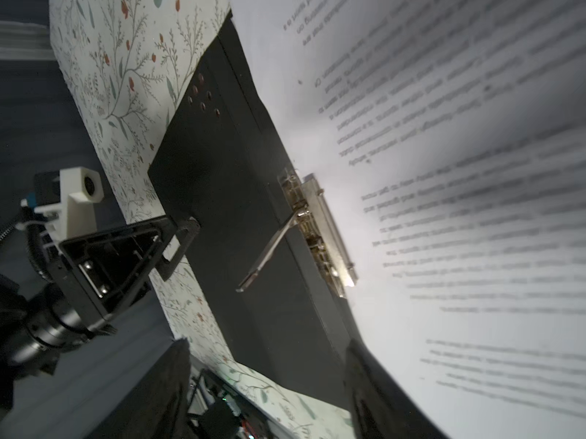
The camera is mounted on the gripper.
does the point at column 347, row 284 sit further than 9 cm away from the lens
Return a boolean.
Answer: true
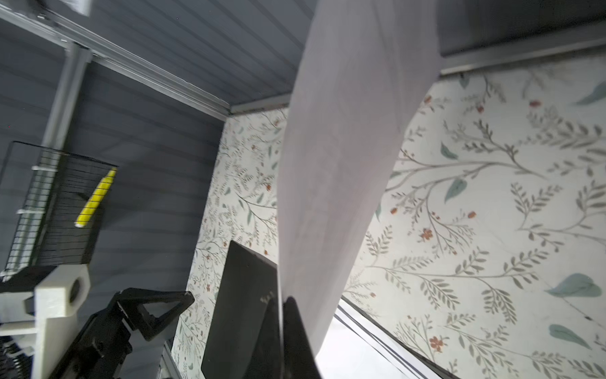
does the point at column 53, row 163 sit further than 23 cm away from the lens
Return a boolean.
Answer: true
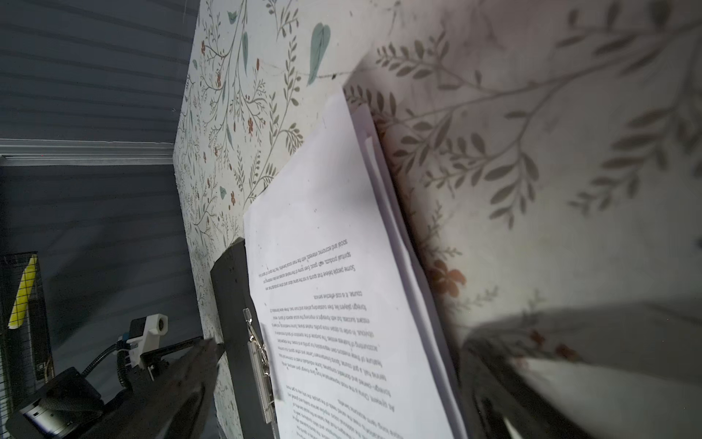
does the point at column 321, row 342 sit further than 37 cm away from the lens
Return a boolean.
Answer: false
